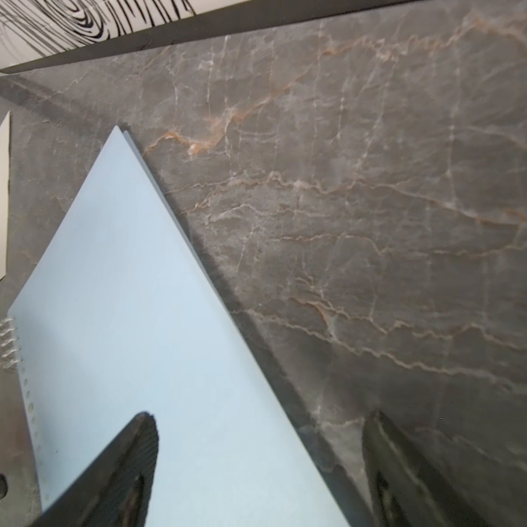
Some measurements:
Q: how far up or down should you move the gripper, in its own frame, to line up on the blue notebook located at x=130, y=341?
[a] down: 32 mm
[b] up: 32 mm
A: [a]
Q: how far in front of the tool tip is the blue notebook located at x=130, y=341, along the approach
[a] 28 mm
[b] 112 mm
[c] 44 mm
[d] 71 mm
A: [d]
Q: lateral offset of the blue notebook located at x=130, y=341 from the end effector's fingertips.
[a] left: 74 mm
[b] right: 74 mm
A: [a]
